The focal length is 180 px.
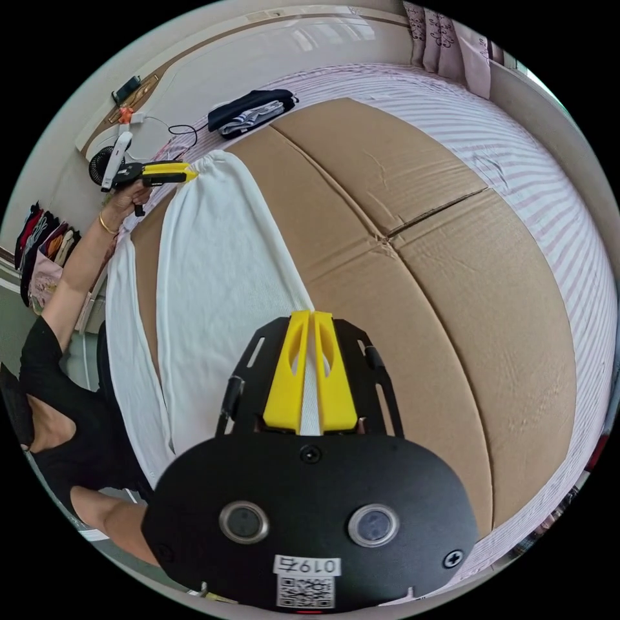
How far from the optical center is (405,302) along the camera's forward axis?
0.30 m

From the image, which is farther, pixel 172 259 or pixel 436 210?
pixel 172 259

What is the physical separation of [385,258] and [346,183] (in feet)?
0.70

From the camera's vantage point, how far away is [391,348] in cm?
29.5

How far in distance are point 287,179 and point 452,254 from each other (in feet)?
1.36

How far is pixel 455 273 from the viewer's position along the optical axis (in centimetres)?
28.5

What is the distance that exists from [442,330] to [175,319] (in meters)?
0.60

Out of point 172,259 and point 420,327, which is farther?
point 172,259

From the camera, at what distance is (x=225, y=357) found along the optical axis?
346 mm

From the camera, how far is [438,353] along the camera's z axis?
27.7 cm

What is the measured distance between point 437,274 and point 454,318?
0.294 ft

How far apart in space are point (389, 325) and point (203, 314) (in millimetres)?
392

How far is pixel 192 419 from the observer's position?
1.158 ft

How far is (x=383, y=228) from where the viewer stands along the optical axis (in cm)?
32.4

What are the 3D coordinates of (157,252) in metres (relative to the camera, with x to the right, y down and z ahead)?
(-0.502, -0.217, 0.449)

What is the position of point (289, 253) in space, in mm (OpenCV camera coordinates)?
(-42, -131, 350)

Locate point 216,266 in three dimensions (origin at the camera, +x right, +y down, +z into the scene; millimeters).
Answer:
(-222, -124, 387)

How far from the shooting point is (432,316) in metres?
0.29

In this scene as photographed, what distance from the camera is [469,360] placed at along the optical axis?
0.855ft

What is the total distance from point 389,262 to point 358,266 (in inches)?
2.37
